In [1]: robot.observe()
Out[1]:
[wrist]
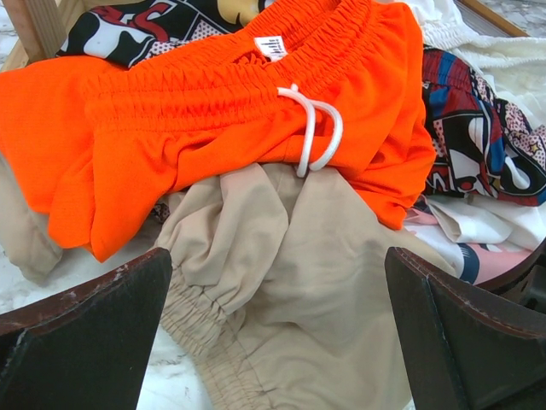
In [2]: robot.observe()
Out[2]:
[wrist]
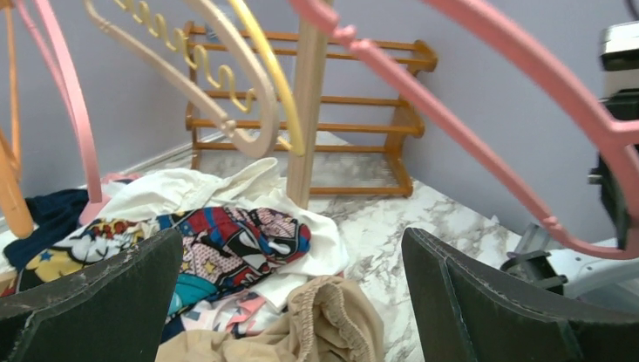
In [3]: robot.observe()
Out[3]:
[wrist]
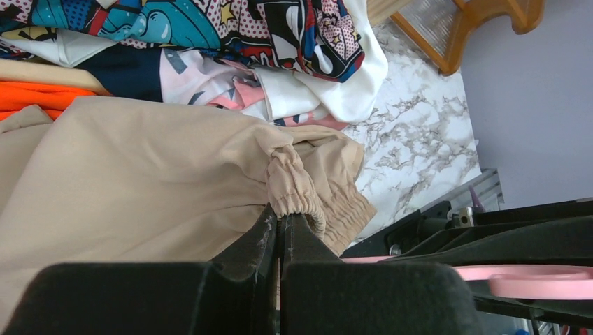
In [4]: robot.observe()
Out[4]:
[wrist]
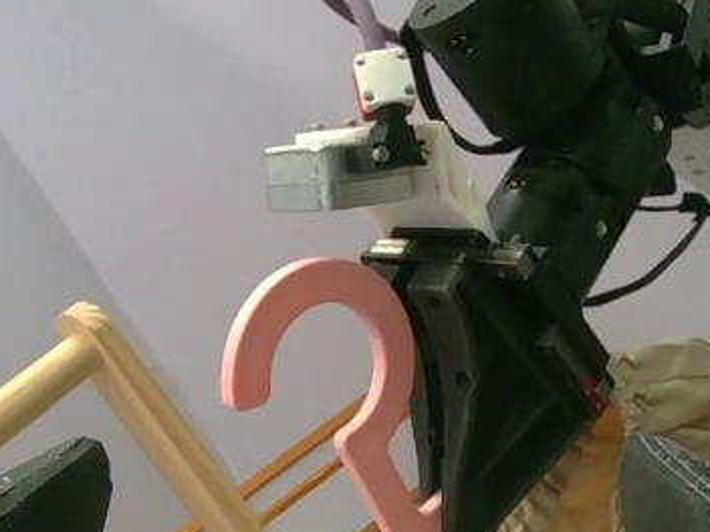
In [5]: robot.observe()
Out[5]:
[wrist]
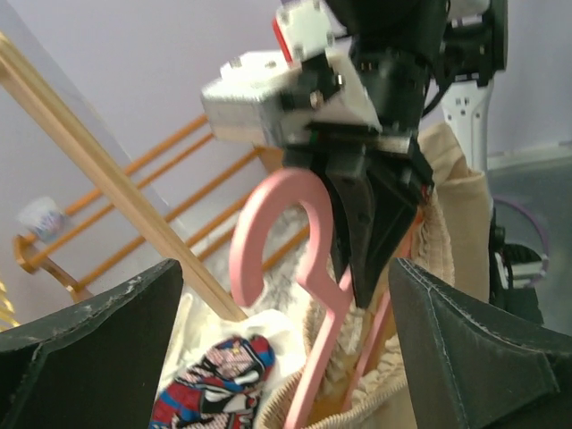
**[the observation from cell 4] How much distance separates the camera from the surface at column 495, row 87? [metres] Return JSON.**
{"answer_m": 0.342}

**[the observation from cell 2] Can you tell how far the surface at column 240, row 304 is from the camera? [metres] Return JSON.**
{"answer_m": 0.526}

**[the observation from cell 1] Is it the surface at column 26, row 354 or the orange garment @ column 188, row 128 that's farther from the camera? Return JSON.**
{"answer": "orange garment @ column 188, row 128"}

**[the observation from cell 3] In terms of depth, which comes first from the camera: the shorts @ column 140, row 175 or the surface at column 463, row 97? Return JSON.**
{"answer": "shorts @ column 140, row 175"}

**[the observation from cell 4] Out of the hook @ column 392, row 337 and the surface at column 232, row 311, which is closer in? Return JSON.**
{"answer": "hook @ column 392, row 337"}

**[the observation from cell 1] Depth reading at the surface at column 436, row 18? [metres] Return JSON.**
{"answer_m": 0.379}

